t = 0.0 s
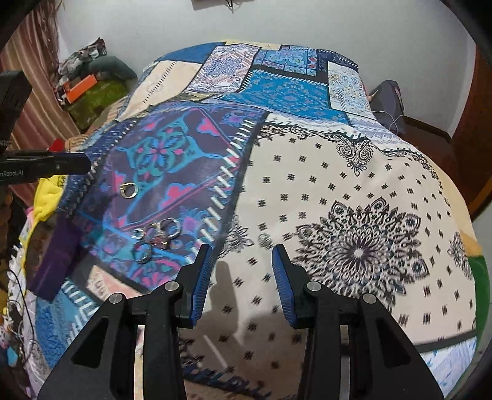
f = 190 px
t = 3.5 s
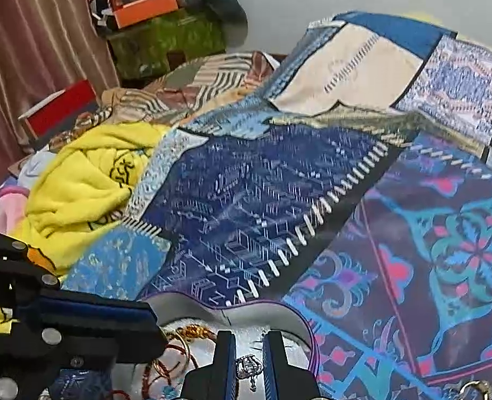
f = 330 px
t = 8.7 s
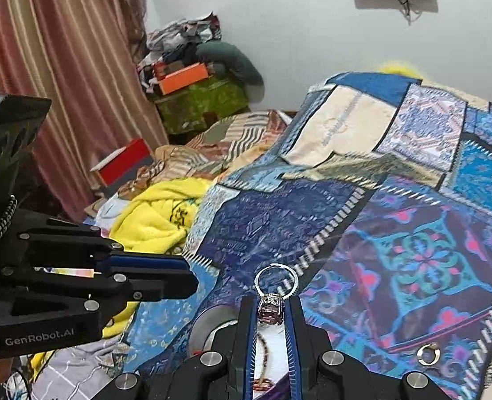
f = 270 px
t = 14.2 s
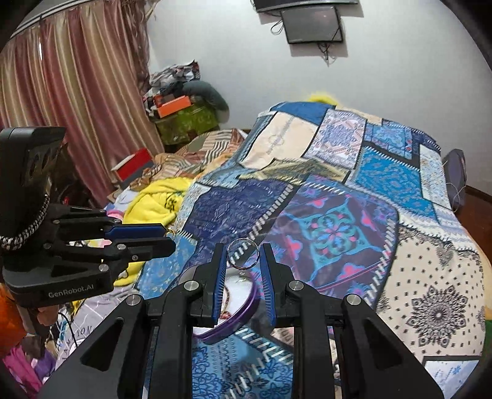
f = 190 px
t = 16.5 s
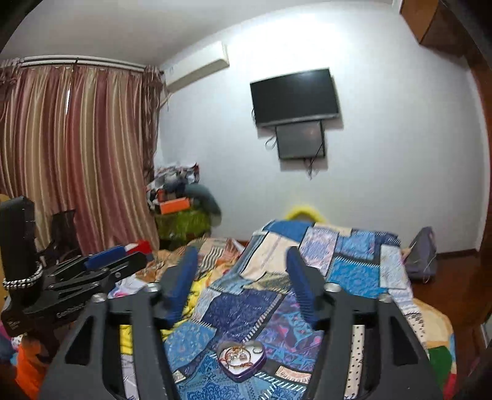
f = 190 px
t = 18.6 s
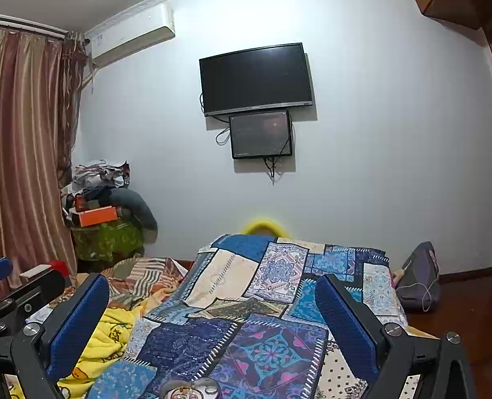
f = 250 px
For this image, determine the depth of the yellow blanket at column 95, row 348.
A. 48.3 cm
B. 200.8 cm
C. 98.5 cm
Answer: A
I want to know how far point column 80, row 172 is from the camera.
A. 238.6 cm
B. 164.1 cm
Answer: B
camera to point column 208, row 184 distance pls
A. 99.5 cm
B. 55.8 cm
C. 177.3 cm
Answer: C
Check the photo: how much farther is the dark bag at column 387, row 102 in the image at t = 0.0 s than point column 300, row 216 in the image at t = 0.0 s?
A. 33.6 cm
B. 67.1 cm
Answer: B
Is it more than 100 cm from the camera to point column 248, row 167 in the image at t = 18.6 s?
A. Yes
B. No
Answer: A
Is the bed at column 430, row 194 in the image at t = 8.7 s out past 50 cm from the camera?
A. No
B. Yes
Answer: A
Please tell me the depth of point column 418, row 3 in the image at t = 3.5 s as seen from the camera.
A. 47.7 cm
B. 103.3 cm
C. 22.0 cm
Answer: B
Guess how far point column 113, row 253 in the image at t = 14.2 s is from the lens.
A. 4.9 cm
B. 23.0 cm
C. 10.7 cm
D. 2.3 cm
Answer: C
